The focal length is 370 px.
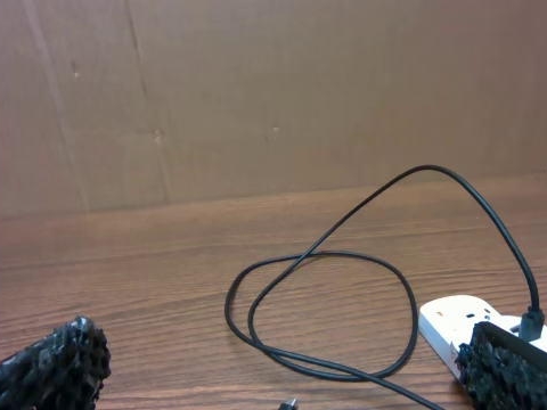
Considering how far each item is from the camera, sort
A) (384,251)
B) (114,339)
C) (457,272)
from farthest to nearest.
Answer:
(384,251)
(457,272)
(114,339)

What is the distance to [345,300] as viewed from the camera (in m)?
0.380

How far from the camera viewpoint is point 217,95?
22.84 inches

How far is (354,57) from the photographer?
55.6cm

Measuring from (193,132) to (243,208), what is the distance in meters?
0.148

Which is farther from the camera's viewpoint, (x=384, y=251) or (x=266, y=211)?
(x=266, y=211)

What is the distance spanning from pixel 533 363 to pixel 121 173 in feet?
2.117

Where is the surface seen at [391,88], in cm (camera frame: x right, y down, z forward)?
(18.7, -18.5, 57.5)

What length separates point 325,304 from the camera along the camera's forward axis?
0.376 meters

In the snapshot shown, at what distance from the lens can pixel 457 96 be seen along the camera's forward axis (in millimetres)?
579

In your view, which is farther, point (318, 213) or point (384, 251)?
point (318, 213)

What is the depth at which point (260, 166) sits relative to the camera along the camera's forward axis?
2.058 feet

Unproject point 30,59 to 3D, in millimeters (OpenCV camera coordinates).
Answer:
(-360, -216, 559)

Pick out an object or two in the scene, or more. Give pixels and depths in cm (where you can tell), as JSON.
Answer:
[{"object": "cable", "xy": [429, 167]}, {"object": "brown cardboard wall", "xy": [272, 91], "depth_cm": 57.7}, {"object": "strip", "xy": [456, 325], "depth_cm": 30.0}]

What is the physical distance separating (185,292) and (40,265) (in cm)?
22.7

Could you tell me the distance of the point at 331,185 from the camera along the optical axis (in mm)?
641

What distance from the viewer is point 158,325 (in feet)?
1.237

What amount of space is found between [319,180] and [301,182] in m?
0.032
